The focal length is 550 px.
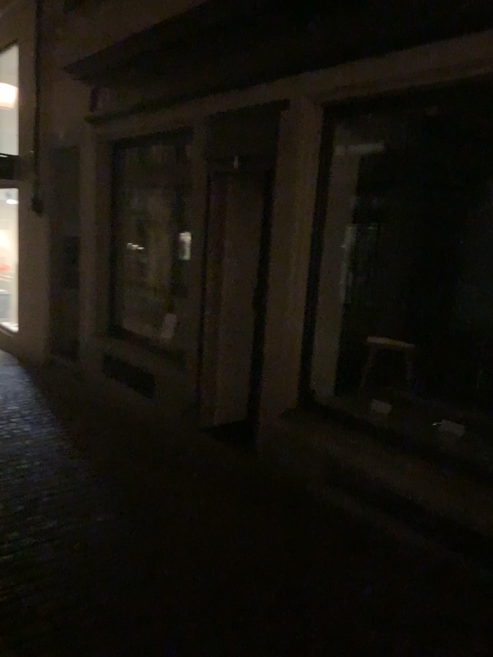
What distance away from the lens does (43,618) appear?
2.29 m

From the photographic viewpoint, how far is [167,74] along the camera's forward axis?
4.60 m

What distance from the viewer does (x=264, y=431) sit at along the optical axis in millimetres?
3857

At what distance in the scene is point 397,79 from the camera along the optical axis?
9.51 ft

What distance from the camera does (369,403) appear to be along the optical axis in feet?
12.8

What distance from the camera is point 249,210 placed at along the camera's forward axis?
4.57 m

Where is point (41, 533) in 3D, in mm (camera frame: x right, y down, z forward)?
(-1108, 1152, 2967)

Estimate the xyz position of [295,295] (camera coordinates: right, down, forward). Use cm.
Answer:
(33, -17, 365)

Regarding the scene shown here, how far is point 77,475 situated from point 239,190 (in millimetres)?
2498

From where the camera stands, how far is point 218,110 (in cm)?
395

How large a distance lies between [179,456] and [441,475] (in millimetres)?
1956

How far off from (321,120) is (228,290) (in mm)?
1632

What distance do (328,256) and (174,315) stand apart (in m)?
1.60

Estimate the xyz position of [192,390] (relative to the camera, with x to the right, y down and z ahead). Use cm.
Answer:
(-45, 58, 462)

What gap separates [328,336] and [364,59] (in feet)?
5.92

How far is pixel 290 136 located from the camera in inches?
139

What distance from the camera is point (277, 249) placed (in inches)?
145

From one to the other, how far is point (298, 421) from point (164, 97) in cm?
297
